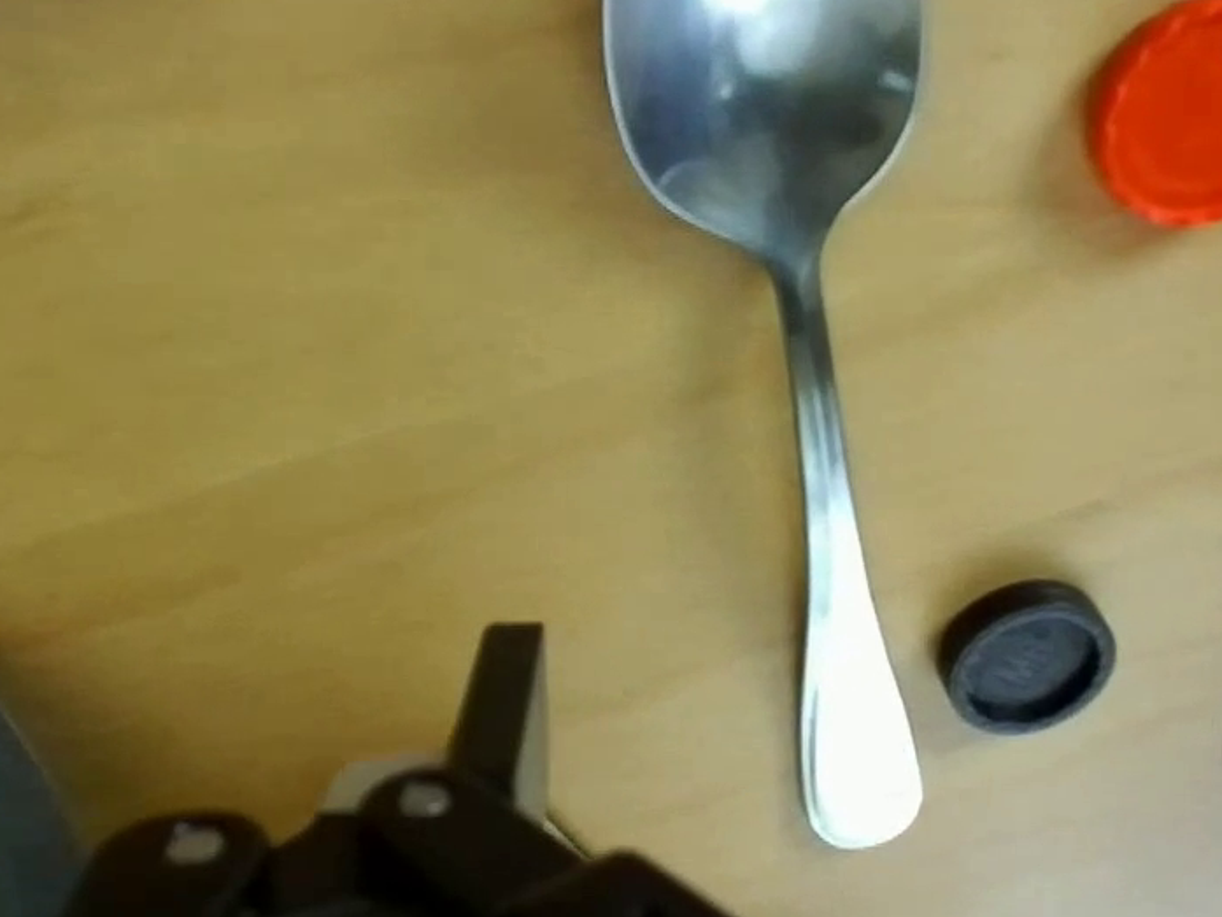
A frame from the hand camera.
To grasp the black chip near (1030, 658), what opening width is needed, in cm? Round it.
3 centimetres
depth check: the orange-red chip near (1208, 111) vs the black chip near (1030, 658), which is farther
The black chip
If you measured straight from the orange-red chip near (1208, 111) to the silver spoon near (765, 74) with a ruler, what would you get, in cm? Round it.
6 centimetres
